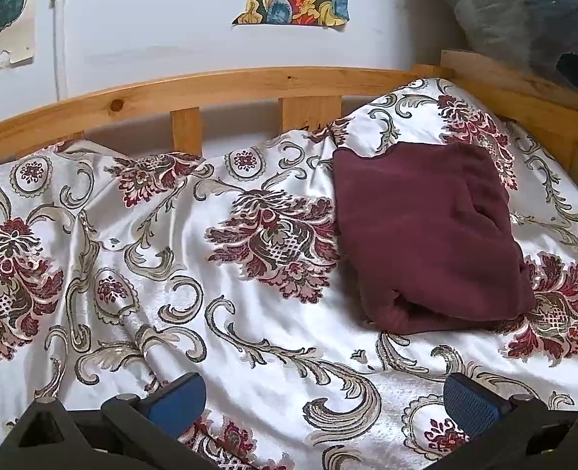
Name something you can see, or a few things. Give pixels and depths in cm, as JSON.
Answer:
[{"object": "wooden bed rail", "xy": [232, 89], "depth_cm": 56.1}, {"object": "dark maroon garment", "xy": [424, 237], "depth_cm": 35.3}, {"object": "floral bedspread", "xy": [232, 321], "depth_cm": 31.8}]

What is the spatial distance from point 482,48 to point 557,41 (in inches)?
7.93

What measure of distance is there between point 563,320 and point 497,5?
0.520 metres

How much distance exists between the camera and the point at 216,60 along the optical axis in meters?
0.589

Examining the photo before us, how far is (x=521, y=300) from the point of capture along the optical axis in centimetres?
29.6

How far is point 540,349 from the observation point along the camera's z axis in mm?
274

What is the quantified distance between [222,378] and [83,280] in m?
0.179

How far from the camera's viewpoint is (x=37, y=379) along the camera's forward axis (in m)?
0.226

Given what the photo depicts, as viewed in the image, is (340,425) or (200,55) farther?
(200,55)

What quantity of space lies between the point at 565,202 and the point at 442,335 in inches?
13.82

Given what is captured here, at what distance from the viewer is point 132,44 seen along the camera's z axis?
0.516 meters

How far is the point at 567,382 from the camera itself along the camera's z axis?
23.5cm

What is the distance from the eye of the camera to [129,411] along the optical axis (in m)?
0.083

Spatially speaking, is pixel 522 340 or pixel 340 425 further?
pixel 522 340

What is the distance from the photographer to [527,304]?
29.7cm

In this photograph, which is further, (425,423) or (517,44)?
(517,44)

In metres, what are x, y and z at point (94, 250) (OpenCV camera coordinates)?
(-0.222, 0.011, 0.380)

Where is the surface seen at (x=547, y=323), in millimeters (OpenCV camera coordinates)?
(256, 80, 296)
